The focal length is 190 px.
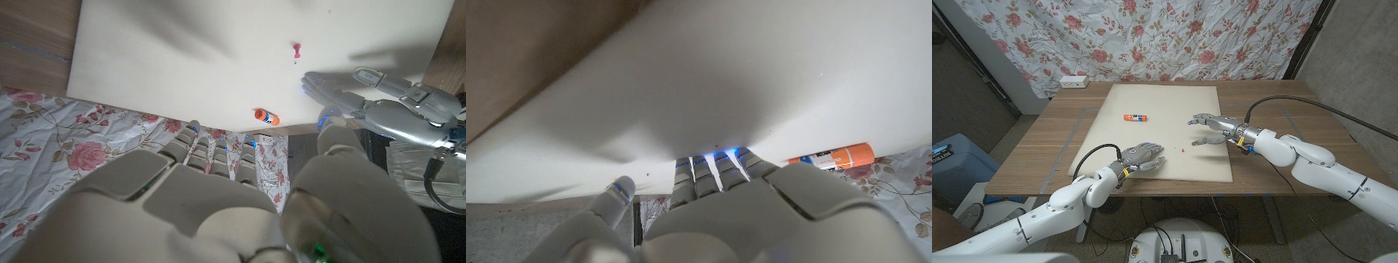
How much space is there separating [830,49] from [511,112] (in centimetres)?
11.6

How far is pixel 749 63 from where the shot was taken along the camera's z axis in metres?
0.06

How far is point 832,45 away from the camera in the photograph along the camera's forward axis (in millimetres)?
62

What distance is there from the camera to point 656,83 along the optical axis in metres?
0.07

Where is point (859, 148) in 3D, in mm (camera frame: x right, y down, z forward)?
(219, 21, 255)

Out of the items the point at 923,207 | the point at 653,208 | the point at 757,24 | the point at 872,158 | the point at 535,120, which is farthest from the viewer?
the point at 653,208

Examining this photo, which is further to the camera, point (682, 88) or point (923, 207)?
point (923, 207)

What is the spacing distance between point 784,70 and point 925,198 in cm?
64.3

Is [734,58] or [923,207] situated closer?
[734,58]

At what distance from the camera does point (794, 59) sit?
0.212 feet

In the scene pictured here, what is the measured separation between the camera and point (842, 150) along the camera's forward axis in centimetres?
26.2

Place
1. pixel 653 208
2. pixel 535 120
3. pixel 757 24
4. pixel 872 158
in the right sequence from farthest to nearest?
1. pixel 653 208
2. pixel 872 158
3. pixel 535 120
4. pixel 757 24

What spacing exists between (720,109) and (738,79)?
0.02 meters

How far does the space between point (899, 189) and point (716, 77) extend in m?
0.65

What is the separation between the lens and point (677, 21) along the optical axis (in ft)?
0.17

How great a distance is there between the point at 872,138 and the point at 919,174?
0.42 meters

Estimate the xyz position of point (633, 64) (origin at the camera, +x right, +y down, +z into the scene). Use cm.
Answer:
(-2.0, -1.9, 6.1)

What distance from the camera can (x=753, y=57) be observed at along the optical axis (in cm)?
6.2

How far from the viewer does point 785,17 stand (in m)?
0.05

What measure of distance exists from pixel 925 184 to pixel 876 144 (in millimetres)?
358

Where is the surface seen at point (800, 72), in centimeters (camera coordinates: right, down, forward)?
(3.7, -2.0, 7.2)

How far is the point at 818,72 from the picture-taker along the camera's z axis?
2.89 inches
